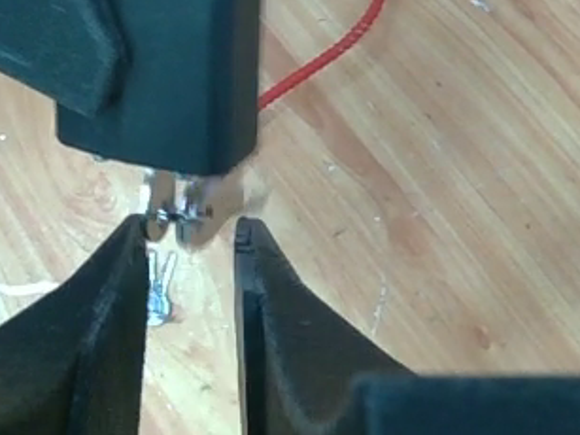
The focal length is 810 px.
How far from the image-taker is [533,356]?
0.339 metres

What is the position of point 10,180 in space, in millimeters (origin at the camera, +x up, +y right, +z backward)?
(18, -134, -380)

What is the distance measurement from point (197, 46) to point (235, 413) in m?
0.257

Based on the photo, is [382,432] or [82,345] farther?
[82,345]

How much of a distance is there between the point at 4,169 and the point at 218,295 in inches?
4.78

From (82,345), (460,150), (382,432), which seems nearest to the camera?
(382,432)

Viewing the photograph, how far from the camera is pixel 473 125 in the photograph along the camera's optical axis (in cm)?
35.4

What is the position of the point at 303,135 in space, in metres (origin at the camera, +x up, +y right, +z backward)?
(0.037, 0.005, -0.363)

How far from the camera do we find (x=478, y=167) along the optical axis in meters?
0.352

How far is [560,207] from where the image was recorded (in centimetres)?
34.5

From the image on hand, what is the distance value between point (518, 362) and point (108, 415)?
0.882ft

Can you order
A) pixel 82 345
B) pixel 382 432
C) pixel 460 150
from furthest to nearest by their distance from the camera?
pixel 460 150 → pixel 82 345 → pixel 382 432

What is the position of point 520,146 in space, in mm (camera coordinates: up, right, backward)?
(31, 97, -350)

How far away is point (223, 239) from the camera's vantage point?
362 mm

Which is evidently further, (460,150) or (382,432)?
(460,150)

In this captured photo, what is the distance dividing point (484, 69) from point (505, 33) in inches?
0.73

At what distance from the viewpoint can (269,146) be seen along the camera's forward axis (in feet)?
1.197

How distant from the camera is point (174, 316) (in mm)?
361

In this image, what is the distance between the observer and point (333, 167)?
1.181 ft

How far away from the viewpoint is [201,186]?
13.6 cm

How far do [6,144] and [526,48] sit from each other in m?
0.244

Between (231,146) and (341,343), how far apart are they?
0.155ft
